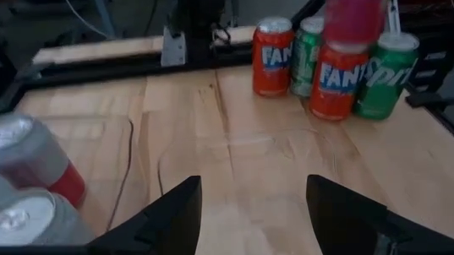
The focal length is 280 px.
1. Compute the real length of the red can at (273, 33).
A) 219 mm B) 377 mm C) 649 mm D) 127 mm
D
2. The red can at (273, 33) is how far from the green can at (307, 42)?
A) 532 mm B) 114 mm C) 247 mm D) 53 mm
D
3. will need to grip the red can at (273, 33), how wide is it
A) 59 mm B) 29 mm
A
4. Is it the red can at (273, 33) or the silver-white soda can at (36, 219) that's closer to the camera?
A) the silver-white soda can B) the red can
A
